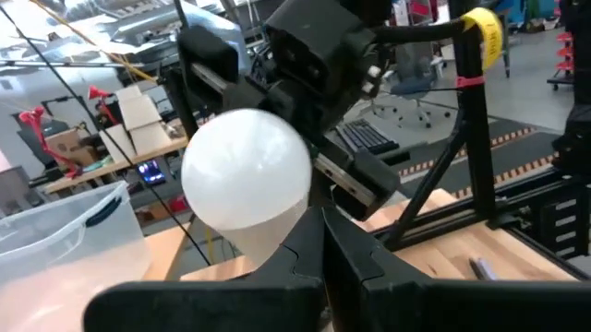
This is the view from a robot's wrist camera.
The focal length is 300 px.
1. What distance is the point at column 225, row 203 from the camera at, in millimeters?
117 mm.
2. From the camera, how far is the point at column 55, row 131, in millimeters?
2398 mm.
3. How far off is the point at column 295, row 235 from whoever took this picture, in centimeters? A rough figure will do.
8 cm.
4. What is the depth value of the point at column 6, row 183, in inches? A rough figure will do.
125 in.
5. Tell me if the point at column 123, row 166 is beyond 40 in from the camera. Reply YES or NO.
YES.
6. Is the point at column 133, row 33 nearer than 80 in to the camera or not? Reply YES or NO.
NO.
